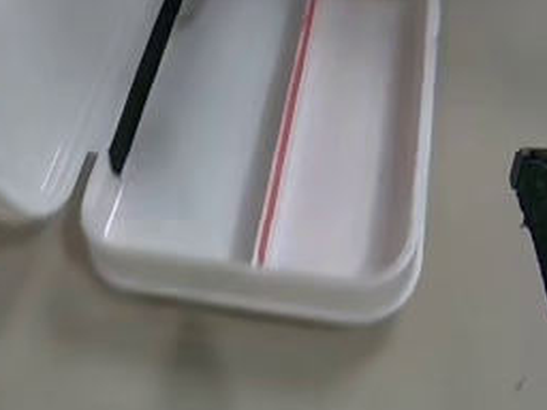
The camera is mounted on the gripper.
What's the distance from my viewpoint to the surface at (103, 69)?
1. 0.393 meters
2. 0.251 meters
2. 0.251 meters
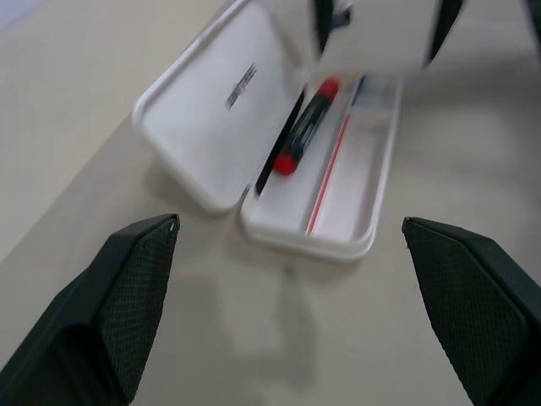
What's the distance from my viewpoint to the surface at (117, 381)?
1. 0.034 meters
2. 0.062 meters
2. 0.062 meters
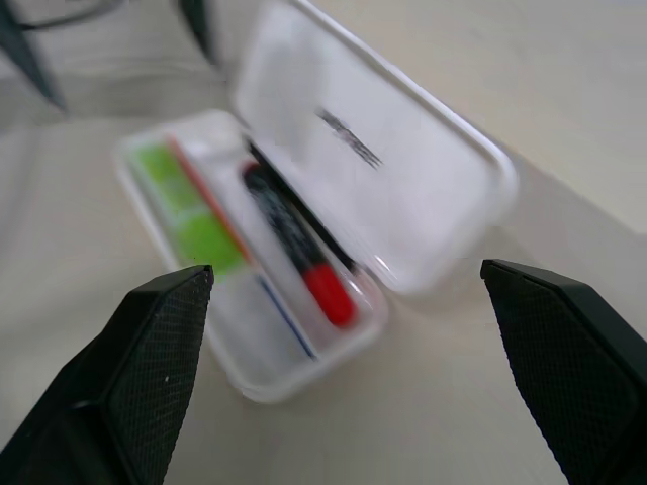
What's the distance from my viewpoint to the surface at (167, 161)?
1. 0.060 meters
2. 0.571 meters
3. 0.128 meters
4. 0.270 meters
4. 0.270 meters
